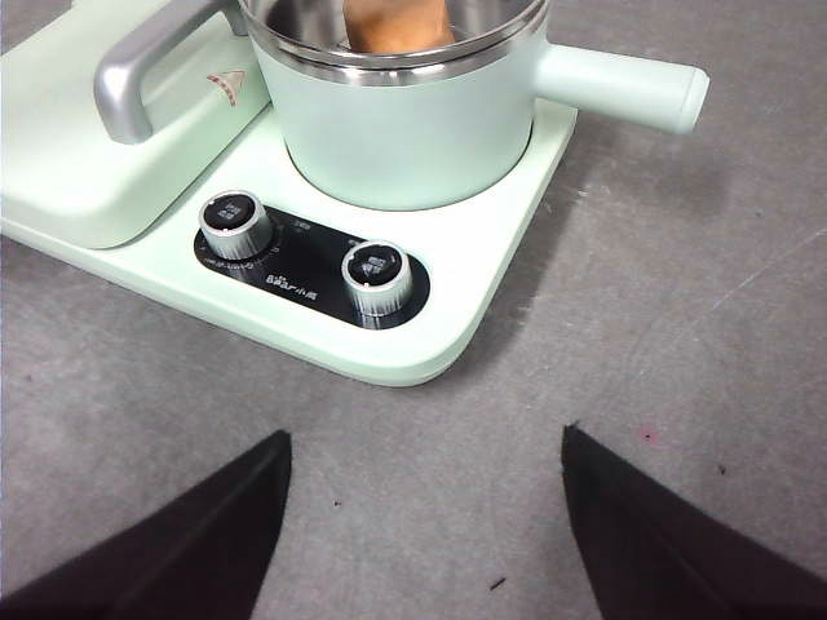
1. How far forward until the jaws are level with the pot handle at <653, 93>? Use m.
The pot handle at <653, 93> is 0.191 m ahead.
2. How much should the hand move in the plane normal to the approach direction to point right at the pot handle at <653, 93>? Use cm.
Go 10.8 cm to the right and 6.7 cm up.
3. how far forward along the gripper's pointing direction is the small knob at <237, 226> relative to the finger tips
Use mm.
Around 189 mm to go.
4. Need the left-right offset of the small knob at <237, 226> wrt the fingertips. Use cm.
From here, 9.6 cm to the left.
